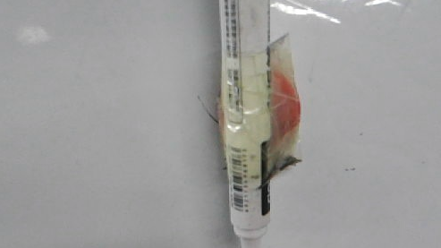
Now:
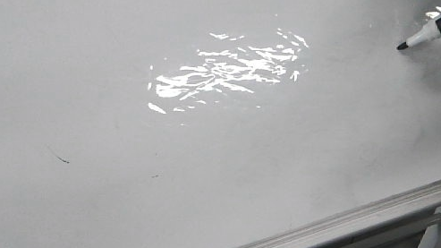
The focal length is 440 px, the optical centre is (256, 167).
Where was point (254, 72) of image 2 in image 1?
out of view
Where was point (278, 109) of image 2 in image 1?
out of view
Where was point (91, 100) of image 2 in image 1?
[276, 28]
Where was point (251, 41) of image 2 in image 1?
out of view
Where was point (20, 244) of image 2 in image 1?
[133, 235]
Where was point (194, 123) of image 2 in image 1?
[436, 91]
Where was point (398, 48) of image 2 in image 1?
out of view
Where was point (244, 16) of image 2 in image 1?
out of view
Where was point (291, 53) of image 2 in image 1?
out of view
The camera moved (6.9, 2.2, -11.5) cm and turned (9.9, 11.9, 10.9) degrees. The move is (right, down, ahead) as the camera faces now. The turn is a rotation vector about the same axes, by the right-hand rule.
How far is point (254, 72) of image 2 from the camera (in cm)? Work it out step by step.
Match in image 1: out of view, so can't triangulate
Estimated depth ~ 30.1 cm
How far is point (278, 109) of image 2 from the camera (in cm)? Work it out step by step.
Match in image 1: out of view, so can't triangulate
Estimated depth ~ 30.9 cm
